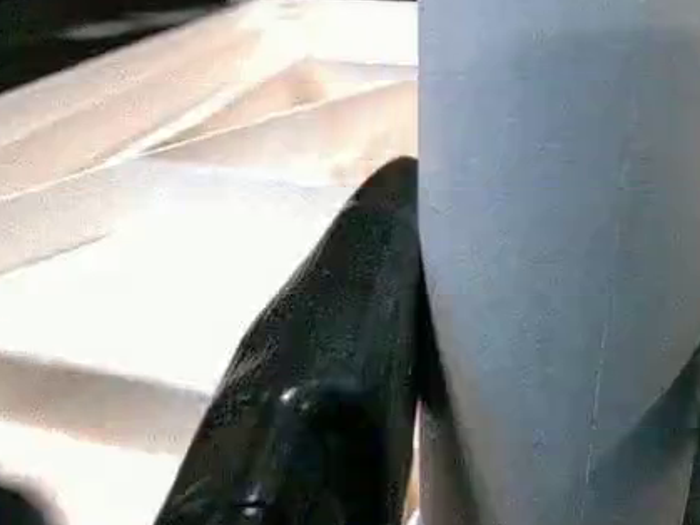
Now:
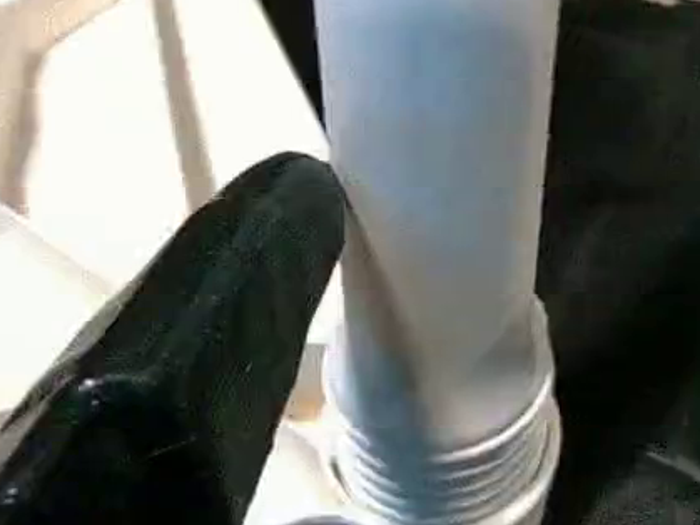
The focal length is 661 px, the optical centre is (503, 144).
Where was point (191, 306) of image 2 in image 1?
on the gripper
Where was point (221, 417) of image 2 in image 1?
on the gripper
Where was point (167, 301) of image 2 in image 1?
on the gripper
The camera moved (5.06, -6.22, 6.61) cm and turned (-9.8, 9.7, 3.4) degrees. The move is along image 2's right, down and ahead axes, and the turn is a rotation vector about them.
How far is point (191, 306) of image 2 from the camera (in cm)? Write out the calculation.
Same point in image 1: it moves with the camera, so can't triangulate
Depth by eye ≈ 6.6 cm
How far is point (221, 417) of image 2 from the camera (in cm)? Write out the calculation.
Same point in image 1: it moves with the camera, so can't triangulate
Depth by eye ≈ 6.6 cm
